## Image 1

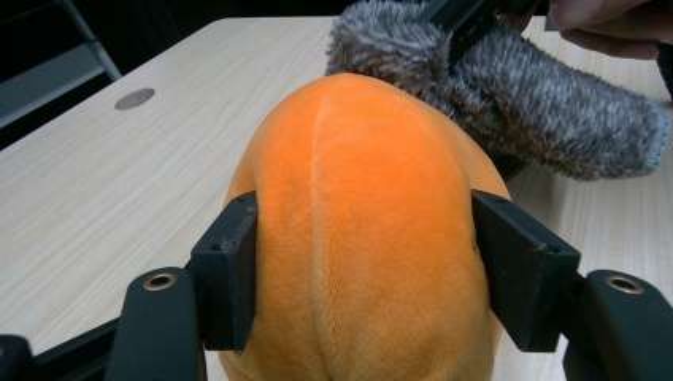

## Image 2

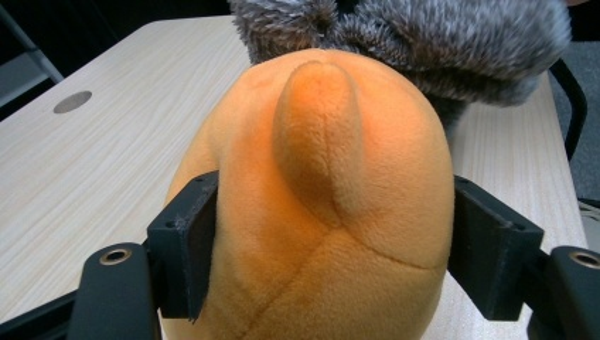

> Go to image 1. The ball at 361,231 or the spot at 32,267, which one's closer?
the ball at 361,231
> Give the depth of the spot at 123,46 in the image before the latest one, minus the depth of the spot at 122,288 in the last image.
162.3cm
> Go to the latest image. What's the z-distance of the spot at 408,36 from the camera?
12.7cm
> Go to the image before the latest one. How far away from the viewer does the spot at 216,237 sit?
7.0cm
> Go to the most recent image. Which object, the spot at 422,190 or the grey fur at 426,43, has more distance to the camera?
the grey fur at 426,43
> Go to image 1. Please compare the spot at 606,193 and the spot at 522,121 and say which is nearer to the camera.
the spot at 522,121
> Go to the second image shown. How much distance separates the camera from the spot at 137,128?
32.0cm
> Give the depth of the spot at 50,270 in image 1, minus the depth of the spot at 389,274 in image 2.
17.6cm
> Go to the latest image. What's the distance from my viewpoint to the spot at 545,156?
19.9cm
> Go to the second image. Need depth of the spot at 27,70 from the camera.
156.9cm
